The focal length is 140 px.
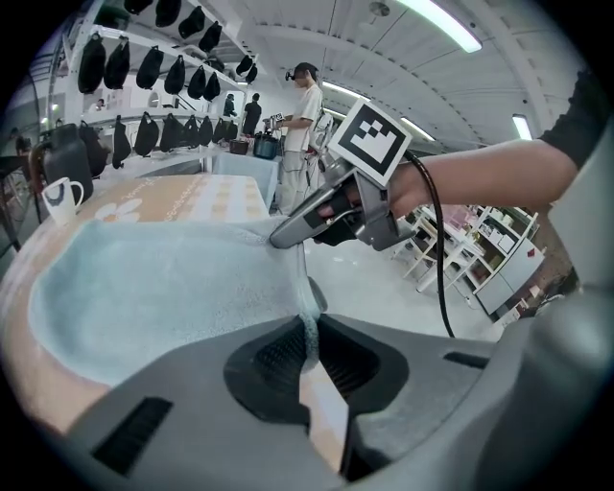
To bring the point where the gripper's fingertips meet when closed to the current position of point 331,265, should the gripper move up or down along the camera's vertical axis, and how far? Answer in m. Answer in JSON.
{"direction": "down", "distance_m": 0.165}

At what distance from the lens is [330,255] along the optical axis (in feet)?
5.038

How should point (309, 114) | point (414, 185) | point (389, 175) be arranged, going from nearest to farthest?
point (389, 175) → point (414, 185) → point (309, 114)

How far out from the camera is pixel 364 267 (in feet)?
5.071

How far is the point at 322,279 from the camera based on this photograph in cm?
124.9

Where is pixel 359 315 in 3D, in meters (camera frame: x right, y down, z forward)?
(0.401, 0.580, 1.049)

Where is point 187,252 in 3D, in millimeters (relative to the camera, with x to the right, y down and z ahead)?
(-150, 12, 149)

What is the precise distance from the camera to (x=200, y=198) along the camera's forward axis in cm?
28.2

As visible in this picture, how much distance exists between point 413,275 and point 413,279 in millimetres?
83

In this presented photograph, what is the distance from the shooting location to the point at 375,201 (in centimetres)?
12.6

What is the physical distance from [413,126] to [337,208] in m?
5.027

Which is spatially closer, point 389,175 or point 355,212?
point 389,175

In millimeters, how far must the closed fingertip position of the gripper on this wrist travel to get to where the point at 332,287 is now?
1167

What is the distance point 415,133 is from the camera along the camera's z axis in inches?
143.54

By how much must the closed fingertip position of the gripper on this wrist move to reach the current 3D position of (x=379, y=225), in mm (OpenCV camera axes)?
(73, -74, 47)

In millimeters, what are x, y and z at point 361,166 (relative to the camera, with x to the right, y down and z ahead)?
(44, -65, 110)

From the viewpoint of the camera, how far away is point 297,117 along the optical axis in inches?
42.34

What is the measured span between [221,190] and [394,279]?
1799 millimetres

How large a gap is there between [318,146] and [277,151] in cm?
50.3

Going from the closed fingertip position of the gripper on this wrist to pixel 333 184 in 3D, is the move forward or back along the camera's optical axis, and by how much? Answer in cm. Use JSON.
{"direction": "forward", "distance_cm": 2.3}

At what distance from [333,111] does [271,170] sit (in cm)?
502.1

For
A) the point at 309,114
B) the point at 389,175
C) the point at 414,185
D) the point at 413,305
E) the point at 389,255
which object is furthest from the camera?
the point at 389,255

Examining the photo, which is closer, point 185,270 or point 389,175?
point 389,175

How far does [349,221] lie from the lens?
181 mm

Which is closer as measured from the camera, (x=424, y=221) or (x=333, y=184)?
(x=333, y=184)

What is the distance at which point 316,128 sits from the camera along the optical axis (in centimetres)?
119.4

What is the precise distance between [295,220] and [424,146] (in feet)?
22.381
